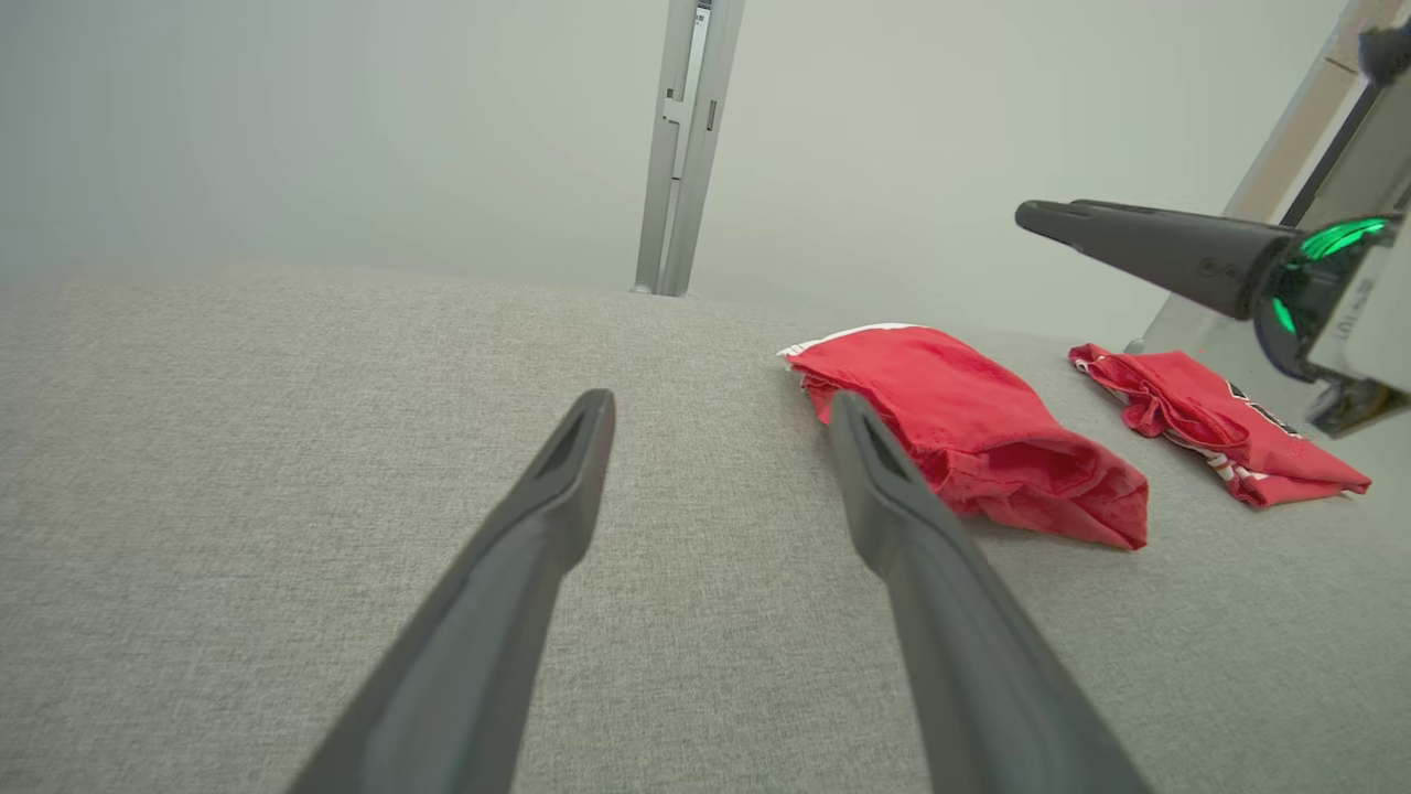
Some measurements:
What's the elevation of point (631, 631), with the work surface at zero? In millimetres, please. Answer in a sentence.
Point (631, 631) is 0 mm above the work surface.
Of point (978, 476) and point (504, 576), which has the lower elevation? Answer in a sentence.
Of point (978, 476) and point (504, 576), point (978, 476) is lower.
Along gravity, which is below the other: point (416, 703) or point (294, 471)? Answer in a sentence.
The one that's lower is point (294, 471).
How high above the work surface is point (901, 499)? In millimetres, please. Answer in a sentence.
Measured up from the work surface, point (901, 499) is at 144 mm.
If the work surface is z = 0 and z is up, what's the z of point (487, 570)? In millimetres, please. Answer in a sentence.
Measured up from the work surface, point (487, 570) is at 137 mm.
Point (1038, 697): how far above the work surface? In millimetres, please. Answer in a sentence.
Relative to the work surface, the height of point (1038, 697) is 148 mm.
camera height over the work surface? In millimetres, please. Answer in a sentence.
The lens's height over the work surface is 199 mm.
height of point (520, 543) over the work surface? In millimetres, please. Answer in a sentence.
Point (520, 543) is 137 mm above the work surface.
